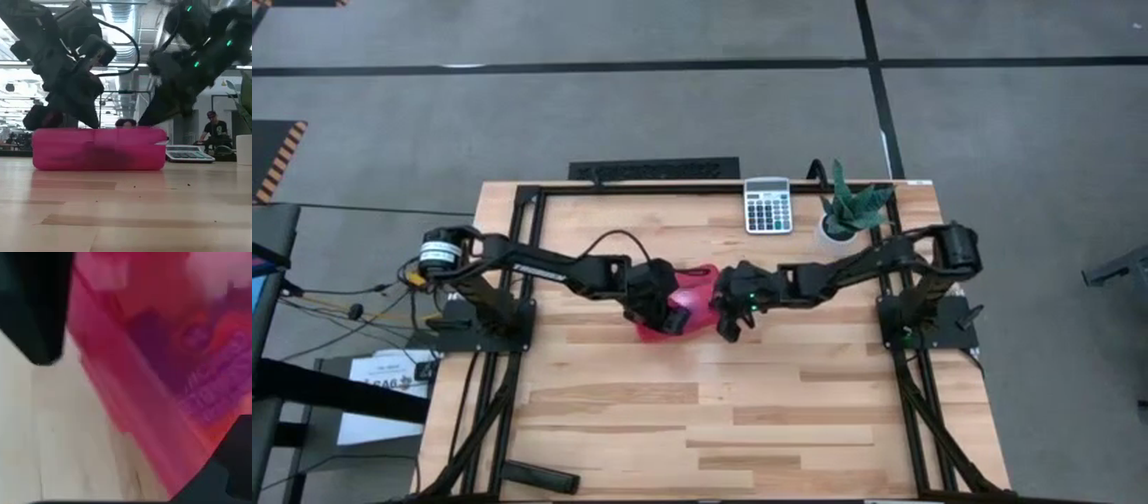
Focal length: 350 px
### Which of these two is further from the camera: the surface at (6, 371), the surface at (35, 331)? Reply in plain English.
Probably the surface at (6, 371).

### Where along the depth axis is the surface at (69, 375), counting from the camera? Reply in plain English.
Roughly 24.1 centimetres from the viewpoint.

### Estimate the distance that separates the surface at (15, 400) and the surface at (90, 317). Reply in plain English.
Roughly 8.8 centimetres.

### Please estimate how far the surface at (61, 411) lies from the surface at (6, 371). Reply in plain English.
Somewhere around 5.9 centimetres.

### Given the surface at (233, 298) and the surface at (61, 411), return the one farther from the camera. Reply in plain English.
Farther: the surface at (61, 411)

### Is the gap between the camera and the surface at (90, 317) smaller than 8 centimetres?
No.

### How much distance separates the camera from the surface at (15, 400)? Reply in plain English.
Looks like 25.0 centimetres.

